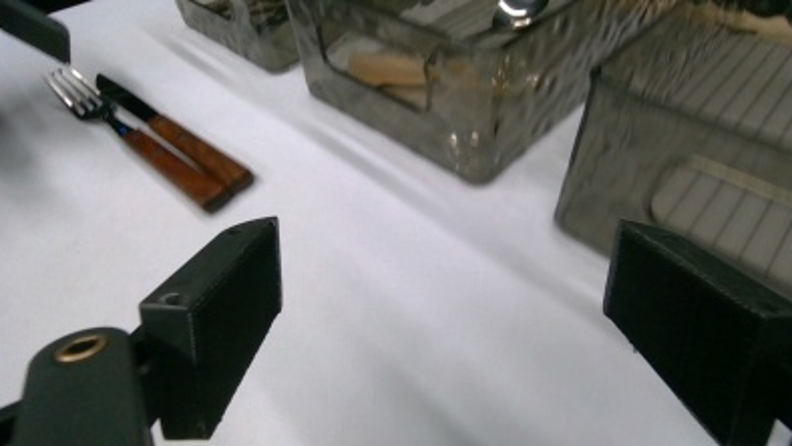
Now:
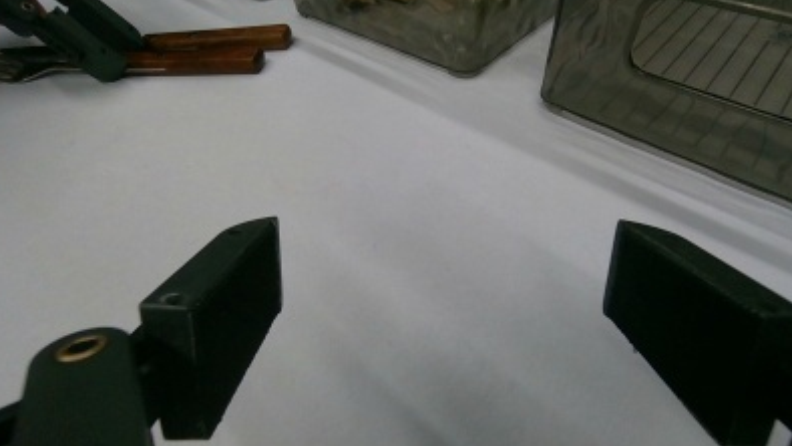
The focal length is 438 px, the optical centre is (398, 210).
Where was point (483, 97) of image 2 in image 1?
[494, 211]
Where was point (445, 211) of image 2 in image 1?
[448, 359]
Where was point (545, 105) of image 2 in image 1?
[559, 228]
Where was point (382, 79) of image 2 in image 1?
[391, 181]
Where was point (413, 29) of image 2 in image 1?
[424, 132]
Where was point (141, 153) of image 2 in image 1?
[141, 258]
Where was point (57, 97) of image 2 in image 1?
[63, 181]
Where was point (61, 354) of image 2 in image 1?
on the gripper
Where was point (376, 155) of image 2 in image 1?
[380, 279]
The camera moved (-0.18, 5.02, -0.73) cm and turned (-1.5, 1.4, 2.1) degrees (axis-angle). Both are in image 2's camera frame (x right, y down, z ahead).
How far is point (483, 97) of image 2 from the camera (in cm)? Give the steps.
Same point in image 1: (494, 211)
Lens distortion: small
With the camera's turn undone = (494, 211) rotated by (1.5, -1.4, -2.1) degrees = (483, 196)
Disparity in y = 196 - 97 = 99 px
Pixels from centre = 196 - 210 = -14 px
Depth = (focal length * move down - pixels from centre * move ahead) / disparity = (438 * 5.02 - (-14) * (-0.73)) / 99 = (2198.76 - 10.22) / 99 = 2188.54 / 99 = 22.1 cm
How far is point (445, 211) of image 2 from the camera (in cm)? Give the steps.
Same point in image 1: (448, 359)
Lens distortion: small
With the camera's turn undone = (448, 359) rotated by (1.5, -1.4, -2.1) degrees = (442, 344)
Disparity in y = 344 - 211 = 133 px
Pixels from centre = 344 - 210 = 134 px
Depth = (focal length * move down - pixels from centre * move ahead) / disparity = (438 * 5.02 - 134 * (-0.73)) / 133 = (2198.76 - (-97.82)) / 133 = 2296.58 / 133 = 17.3 cm
